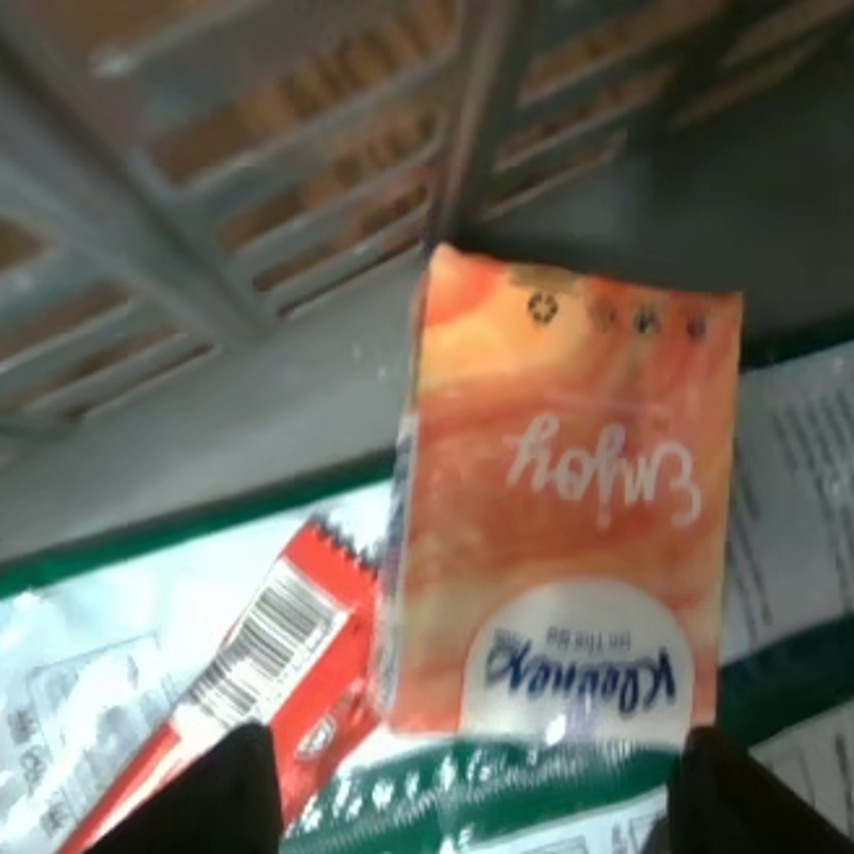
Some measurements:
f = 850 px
Shift needed to aim at the orange tissue packet at (568, 495), excluding any forward motion in m? Answer: 0.016 right / 0.014 up
how far forward along the approach axis is the orange tissue packet at (568, 495) relative to the finger tips
(in m) Number only. Answer: 0.040
Which way must you shift to be aligned with the barcode at (266, 649): left or right? Answer: left
Quick check: fingertips to the barcode at (266, 649), along the approach axis, how far in m? Number only. Answer: 0.046
